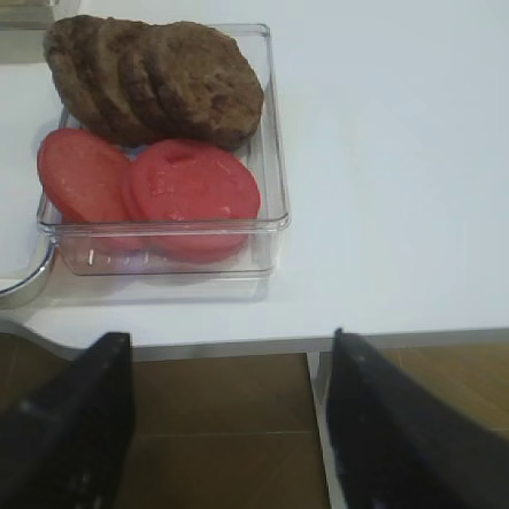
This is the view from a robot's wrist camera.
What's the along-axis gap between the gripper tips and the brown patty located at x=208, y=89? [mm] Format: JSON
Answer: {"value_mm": 275}
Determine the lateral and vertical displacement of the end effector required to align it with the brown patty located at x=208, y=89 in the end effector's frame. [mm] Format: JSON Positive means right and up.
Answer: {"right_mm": -14, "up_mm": 36}
